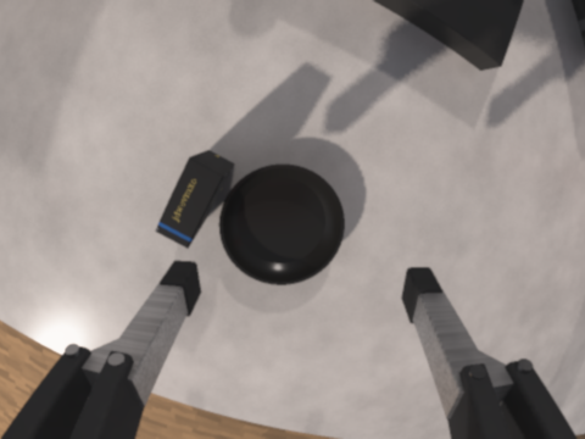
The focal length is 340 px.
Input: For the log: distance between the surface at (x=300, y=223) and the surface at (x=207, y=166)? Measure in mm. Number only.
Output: 72
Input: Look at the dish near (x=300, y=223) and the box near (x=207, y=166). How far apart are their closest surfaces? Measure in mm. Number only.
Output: 4
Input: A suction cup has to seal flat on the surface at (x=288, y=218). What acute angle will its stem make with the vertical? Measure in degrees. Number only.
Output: 0
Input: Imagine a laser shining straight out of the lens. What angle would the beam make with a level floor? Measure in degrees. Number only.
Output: 74
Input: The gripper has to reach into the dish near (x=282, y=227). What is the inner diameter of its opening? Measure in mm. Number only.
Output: 63
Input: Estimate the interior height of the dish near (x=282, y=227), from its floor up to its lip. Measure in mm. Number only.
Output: 11
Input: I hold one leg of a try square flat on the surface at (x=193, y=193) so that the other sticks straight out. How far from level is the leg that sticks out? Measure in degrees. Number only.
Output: 90
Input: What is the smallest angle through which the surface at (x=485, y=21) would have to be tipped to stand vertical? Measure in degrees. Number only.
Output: 90
